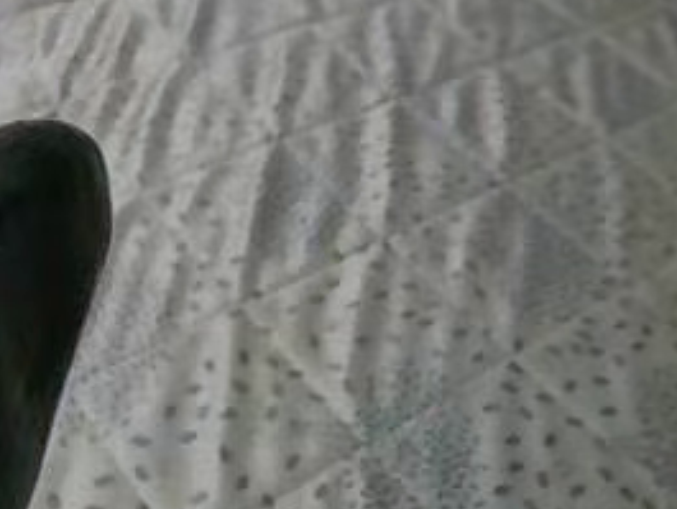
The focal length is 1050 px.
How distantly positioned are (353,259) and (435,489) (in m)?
0.135

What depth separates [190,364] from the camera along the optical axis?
19.51 inches

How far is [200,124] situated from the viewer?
0.612 m

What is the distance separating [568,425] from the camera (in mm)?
500

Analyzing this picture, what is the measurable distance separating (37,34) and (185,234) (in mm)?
197

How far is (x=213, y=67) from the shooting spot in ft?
2.136

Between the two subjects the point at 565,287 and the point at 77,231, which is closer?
the point at 77,231

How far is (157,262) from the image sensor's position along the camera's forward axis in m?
0.536

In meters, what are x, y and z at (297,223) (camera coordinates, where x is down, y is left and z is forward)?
(-0.018, 0.023, 0.568)

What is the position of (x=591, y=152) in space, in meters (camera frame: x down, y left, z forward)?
(-0.065, -0.158, 0.647)

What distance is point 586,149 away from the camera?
0.646 m

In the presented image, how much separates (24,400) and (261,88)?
57.1cm

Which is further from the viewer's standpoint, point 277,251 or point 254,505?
point 277,251

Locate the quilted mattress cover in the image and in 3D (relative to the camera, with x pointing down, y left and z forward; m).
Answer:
(387,19), at (-0.165, -0.033, 0.714)

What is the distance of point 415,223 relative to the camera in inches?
22.86

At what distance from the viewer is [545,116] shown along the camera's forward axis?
665mm

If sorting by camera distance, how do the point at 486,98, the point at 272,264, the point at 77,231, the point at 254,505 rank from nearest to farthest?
the point at 77,231
the point at 254,505
the point at 272,264
the point at 486,98

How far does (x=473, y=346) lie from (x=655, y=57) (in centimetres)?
32.1
